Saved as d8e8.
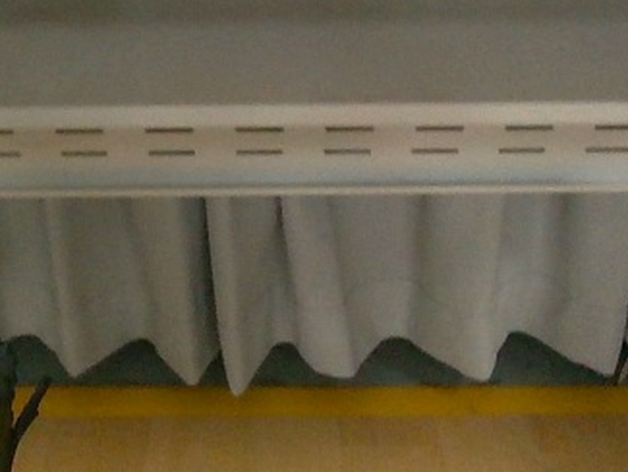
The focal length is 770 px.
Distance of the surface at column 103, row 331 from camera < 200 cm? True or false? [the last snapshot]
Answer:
true
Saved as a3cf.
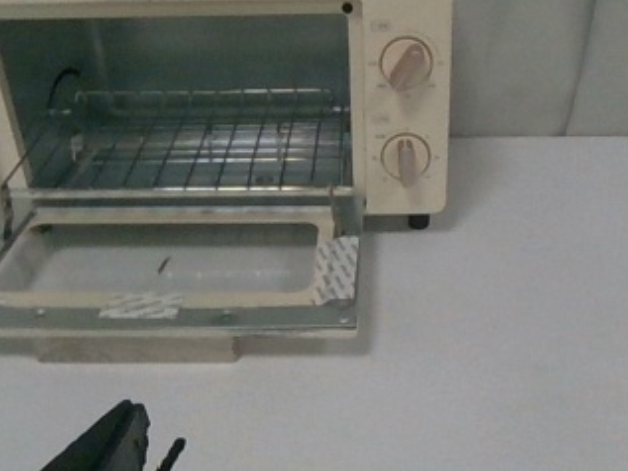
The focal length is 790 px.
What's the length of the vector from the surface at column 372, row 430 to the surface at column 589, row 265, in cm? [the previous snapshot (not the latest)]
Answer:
~30.6 cm
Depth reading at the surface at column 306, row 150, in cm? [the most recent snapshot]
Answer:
~69.6 cm
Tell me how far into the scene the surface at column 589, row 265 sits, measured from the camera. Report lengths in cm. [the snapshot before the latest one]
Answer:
~86.8 cm
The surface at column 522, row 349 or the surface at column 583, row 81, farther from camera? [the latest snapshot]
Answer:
the surface at column 583, row 81
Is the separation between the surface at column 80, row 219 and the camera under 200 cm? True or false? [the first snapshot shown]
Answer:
true
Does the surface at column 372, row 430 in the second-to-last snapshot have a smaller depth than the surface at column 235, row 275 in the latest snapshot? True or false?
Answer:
false
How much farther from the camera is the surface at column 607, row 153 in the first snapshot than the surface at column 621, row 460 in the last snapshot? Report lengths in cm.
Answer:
33.4 cm
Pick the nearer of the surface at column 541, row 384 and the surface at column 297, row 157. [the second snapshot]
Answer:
the surface at column 541, row 384
